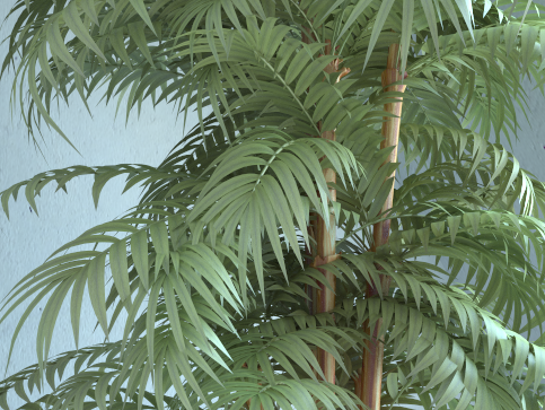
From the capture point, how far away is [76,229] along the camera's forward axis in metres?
2.29

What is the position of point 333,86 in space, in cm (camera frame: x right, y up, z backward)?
(7, 14, -119)

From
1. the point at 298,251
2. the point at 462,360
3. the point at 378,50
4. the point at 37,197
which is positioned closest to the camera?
the point at 298,251

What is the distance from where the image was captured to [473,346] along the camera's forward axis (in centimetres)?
117

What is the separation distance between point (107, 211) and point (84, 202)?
2.4 inches

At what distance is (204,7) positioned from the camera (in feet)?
3.67

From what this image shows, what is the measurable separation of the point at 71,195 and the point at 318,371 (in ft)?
4.24

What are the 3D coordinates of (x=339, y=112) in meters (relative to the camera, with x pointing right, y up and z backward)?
(0.08, 0.12, -1.28)

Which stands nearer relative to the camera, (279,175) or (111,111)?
(279,175)

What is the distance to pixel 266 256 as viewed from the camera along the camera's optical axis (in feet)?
4.24

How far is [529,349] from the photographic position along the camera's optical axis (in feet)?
3.84

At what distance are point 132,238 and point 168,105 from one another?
1.41 meters

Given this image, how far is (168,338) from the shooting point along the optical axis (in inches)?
39.7

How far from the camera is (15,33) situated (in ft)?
4.20

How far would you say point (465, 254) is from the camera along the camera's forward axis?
4.44 feet

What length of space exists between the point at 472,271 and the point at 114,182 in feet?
3.72

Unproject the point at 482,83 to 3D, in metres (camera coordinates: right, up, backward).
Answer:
(0.33, 0.19, -1.60)

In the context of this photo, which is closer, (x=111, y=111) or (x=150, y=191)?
(x=150, y=191)

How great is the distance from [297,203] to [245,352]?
8.6 inches

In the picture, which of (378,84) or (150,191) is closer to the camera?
(378,84)

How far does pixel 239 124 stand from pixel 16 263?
920 millimetres

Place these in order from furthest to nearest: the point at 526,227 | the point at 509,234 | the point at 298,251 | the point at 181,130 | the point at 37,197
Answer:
the point at 181,130 > the point at 37,197 > the point at 509,234 > the point at 526,227 > the point at 298,251

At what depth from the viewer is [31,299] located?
222 centimetres
